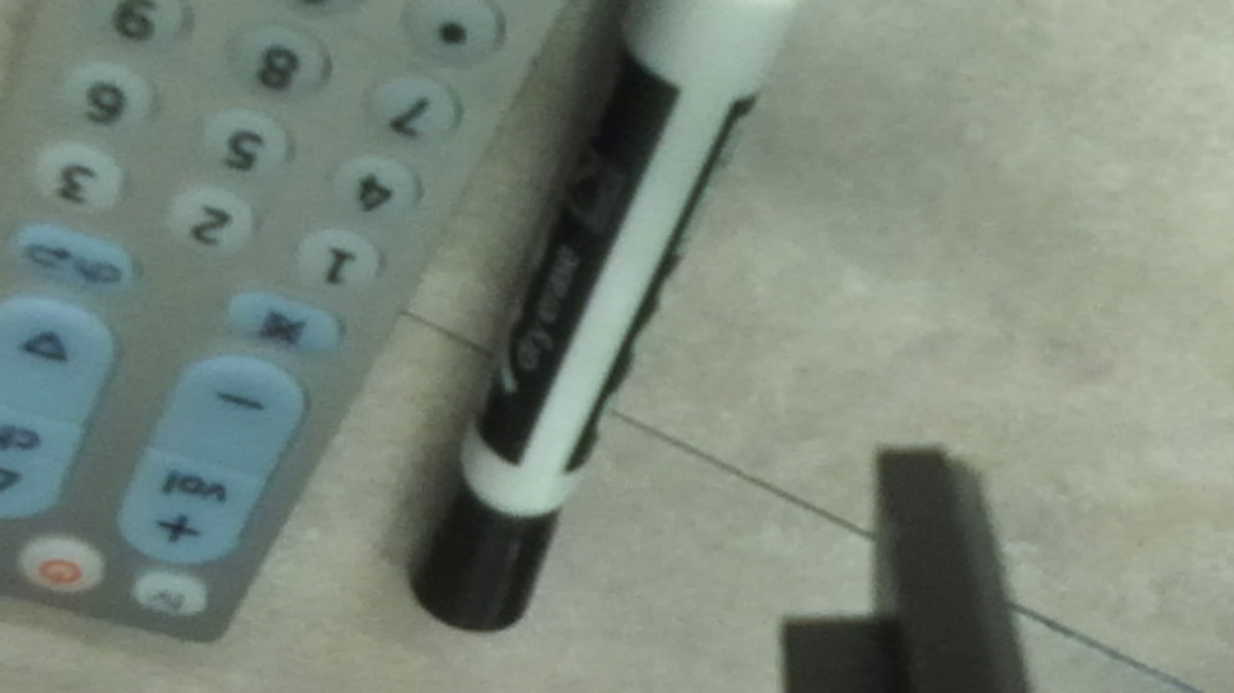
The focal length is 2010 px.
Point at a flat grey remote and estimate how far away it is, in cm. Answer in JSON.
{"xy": [269, 94], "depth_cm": 21.2}
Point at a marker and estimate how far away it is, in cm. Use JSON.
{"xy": [618, 245], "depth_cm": 24.3}
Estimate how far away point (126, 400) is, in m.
0.247
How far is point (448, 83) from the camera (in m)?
0.212
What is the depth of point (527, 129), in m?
0.249
